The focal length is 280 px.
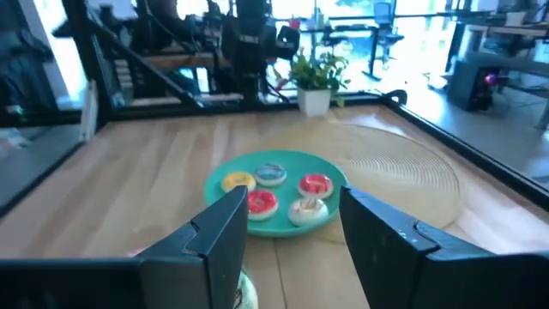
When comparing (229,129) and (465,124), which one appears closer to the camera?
(229,129)

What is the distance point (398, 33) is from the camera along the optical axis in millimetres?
4443

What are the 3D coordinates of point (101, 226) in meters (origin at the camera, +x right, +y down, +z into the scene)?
(-0.224, 0.093, 0.362)

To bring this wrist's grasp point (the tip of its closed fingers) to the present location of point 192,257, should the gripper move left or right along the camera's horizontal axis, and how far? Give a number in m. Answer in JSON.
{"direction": "left", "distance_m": 0.027}

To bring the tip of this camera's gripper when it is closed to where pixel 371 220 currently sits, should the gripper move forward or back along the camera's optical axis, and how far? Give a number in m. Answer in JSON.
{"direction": "back", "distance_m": 0.029}

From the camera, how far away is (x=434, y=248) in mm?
61

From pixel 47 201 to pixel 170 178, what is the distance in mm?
176

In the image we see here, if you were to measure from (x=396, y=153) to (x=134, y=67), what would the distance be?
0.61 meters

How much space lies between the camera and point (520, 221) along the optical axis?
1.144 feet

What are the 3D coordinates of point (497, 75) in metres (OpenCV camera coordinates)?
(2.456, -0.874, 3.036)

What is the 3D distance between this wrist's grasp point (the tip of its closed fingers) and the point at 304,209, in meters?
0.23

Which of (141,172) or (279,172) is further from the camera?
(141,172)

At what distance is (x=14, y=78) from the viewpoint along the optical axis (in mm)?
641

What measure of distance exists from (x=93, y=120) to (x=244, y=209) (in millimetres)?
686

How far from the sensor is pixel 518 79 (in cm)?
320.5

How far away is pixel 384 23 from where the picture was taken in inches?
172.91

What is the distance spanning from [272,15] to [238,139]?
10.31 inches

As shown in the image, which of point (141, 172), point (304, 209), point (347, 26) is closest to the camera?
point (304, 209)

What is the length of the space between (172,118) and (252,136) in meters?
0.25

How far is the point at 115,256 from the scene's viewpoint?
31.8 centimetres

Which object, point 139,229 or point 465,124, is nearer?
point 139,229

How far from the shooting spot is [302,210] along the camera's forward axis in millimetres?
338

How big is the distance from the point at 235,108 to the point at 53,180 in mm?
415

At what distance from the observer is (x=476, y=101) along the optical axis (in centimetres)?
317.6

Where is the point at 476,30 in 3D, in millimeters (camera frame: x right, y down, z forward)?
(2553, -1560, 3476)

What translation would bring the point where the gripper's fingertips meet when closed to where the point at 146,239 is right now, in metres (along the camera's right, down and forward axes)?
(-0.166, 0.085, 0.231)

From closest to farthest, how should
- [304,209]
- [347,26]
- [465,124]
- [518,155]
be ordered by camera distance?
[304,209]
[518,155]
[465,124]
[347,26]
